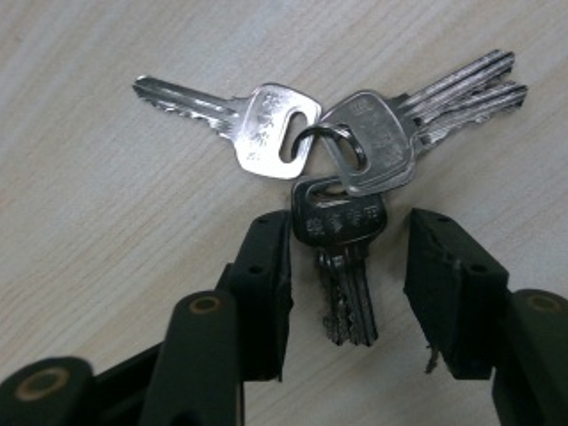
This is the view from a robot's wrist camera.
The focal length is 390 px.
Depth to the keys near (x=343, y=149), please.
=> 10.6 centimeters
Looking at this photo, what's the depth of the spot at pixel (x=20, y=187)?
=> 12.7 centimeters
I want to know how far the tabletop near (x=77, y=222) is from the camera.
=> 12.7 centimeters
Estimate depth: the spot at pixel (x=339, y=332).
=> 11.6 centimeters
